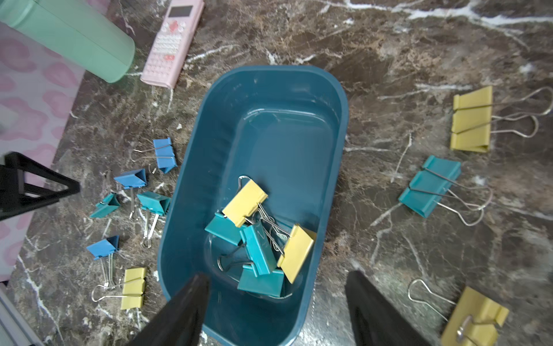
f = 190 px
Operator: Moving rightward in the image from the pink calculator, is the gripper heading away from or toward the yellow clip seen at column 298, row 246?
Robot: Toward.
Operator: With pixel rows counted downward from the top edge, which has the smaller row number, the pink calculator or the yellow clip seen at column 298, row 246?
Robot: The pink calculator.
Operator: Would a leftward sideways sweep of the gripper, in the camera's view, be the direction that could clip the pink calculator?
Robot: Yes.
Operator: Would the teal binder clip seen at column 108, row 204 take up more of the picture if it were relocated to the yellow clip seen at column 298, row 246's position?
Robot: Yes.
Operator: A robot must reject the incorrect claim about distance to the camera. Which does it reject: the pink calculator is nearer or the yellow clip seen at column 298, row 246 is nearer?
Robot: The pink calculator is nearer.
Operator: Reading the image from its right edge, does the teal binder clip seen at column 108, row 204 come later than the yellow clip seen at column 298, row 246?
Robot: Yes.
